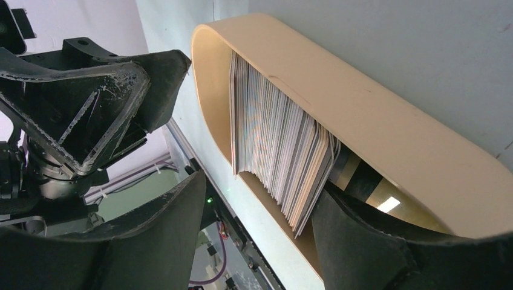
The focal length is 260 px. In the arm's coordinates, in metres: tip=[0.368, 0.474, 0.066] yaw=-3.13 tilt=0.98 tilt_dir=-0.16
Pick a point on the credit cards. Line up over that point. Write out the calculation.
Credit cards: at (277, 145)
Where the gripper would land: (272, 165)
Gap right in the image ~ 0.003 m
Gap up in the image ~ 0.018 m
Image right, in the arm's axes = (cos(yaw), sin(yaw)) = (cos(-3.13), sin(-3.13)) = (-1.000, -0.012)
Image up, in the arm's axes = (-sin(yaw), cos(yaw)) = (0.012, -1.000)
Move = gap right * image right + gap up * image up = 0.003 * (-1.000, -0.012) + 0.018 * (0.012, -1.000) = (-0.003, -0.018) m
Goal = tip + move = (0.368, 0.474) + (-0.003, -0.018) = (0.365, 0.456) m
Distance to move = sqrt((-0.003)**2 + (-0.018)**2) = 0.018 m
Lined up already (within 0.02 m)? 0.018 < 0.02, so yes
